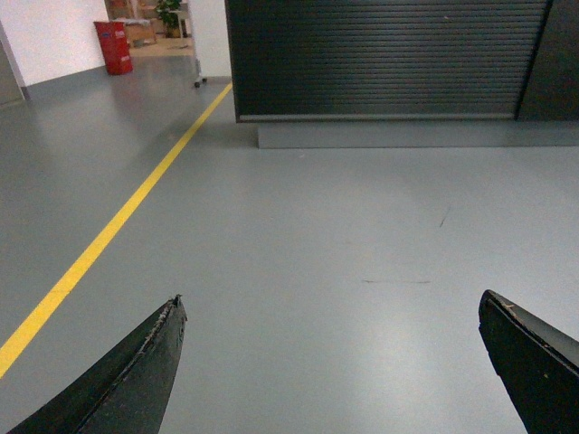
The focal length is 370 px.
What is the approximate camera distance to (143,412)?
78mm

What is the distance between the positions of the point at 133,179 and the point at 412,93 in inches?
50.51

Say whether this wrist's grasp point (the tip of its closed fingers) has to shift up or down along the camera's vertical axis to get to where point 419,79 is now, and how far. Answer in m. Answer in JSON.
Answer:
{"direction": "up", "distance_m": 0.670}

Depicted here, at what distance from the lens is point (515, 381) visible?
0.085m

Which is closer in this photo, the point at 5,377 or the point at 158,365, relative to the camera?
the point at 158,365

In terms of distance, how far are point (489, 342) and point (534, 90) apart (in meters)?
1.944

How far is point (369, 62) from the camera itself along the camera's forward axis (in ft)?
5.170

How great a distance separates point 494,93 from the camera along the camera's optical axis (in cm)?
163.8

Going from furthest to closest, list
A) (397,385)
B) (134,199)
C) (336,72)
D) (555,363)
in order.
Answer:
(336,72)
(134,199)
(397,385)
(555,363)

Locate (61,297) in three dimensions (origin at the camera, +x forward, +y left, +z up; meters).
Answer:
(0.924, 0.612, -0.191)

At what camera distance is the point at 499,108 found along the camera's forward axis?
1.671 meters

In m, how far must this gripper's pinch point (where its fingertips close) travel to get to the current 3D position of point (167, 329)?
0.043

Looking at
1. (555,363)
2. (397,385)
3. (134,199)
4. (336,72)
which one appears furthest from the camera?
(336,72)

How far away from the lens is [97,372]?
0.073 m

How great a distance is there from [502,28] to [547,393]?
1862 millimetres

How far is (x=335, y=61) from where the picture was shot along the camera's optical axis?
5.170 feet

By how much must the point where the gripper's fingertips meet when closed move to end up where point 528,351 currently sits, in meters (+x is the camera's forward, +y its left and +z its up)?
(-0.020, -0.043, -0.006)

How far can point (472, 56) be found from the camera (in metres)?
1.565

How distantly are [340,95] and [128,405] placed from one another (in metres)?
1.703

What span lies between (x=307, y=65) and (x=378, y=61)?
1.025ft

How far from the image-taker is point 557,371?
0.238 feet

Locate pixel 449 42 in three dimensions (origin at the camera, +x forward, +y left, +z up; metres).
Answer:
(1.538, -0.646, 0.779)

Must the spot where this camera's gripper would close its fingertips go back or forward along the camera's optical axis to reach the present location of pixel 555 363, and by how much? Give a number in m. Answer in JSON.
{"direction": "back", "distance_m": 0.027}

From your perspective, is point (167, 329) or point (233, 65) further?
point (233, 65)

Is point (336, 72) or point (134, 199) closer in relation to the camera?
point (134, 199)

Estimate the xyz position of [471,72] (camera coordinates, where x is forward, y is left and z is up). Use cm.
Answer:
(159.5, -77.1, 67.1)

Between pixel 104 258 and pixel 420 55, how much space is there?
1469 millimetres
